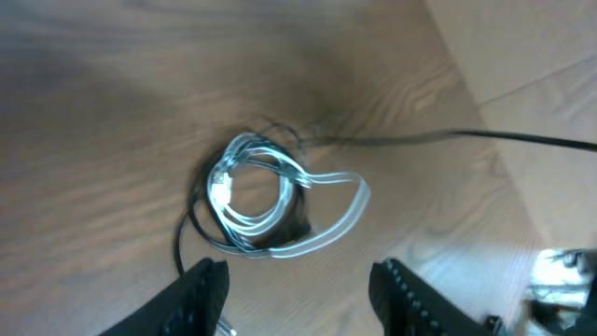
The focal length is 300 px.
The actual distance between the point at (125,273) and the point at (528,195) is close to 87.5 centimetres.
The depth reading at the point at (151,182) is 28.5 centimetres.
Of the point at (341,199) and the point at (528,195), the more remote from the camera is the point at (528,195).
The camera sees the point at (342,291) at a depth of 37.6 centimetres.
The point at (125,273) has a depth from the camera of 25.4 centimetres.
